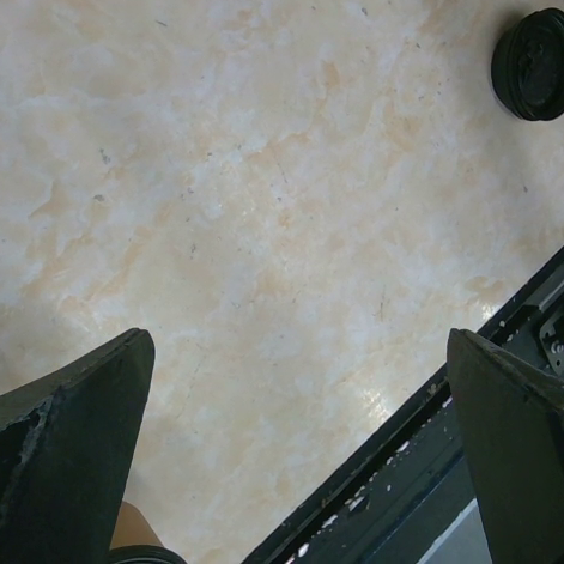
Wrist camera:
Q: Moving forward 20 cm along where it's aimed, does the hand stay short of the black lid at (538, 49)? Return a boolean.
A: True
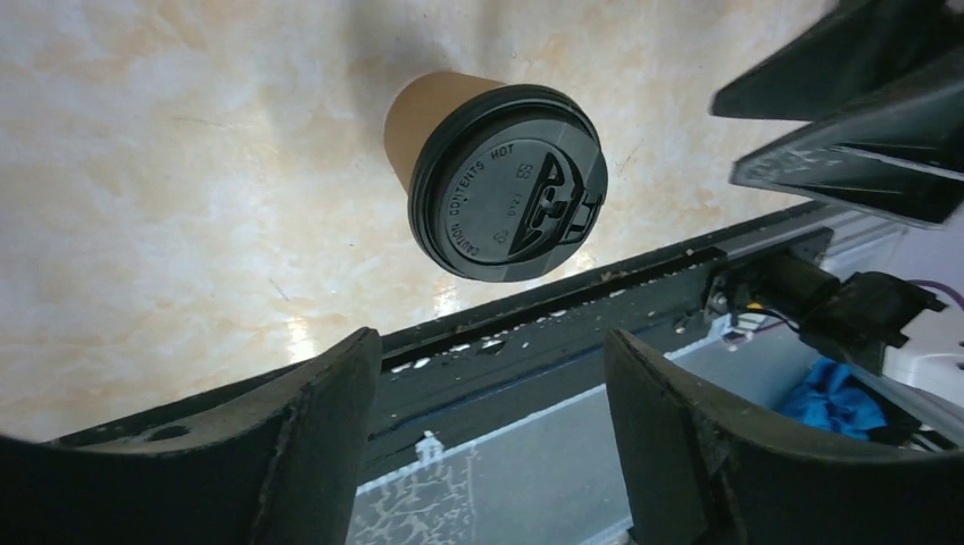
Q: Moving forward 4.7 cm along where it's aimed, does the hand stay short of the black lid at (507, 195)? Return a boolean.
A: True
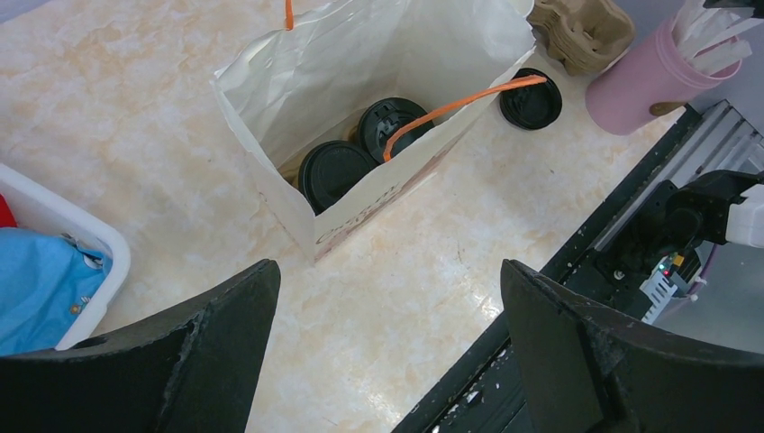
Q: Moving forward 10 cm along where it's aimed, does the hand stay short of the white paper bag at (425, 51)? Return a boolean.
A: True
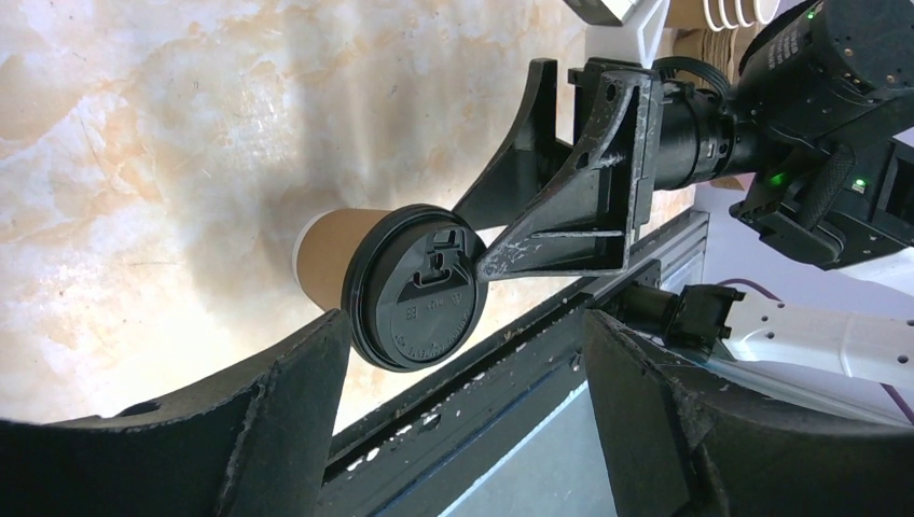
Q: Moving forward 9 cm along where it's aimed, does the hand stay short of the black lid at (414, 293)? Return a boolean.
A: False
